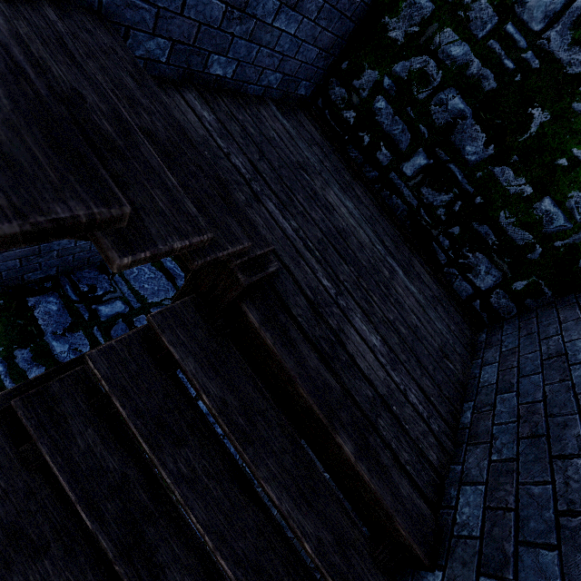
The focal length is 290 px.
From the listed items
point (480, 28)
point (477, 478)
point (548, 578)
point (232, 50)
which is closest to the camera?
point (548, 578)

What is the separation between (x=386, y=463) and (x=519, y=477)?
33.3 inches

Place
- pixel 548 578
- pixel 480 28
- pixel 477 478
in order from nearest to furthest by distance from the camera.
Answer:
1. pixel 548 578
2. pixel 477 478
3. pixel 480 28

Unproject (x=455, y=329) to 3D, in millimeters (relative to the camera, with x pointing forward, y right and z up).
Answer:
(3492, 1981, -464)

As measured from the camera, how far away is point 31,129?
59 cm

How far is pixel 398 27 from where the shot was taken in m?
3.29

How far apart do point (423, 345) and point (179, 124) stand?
2.78 m

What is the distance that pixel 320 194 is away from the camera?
317 cm

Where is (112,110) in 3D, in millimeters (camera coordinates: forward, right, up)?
(1037, -637, 643)

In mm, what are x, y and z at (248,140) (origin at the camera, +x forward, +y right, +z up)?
(2844, -413, 1471)

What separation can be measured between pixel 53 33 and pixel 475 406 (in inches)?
143

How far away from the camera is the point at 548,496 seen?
1.64 meters

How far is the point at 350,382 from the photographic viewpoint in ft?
6.81

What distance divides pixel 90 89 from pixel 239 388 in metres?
1.55

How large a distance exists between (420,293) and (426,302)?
121mm

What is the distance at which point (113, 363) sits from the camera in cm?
161

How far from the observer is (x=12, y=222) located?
488 millimetres

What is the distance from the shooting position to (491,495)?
1.85 m

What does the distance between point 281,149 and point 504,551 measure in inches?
140

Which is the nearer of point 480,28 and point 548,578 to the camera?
point 548,578

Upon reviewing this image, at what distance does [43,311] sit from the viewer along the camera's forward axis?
373cm

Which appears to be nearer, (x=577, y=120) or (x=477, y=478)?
(x=477, y=478)

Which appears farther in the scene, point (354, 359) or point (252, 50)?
point (252, 50)
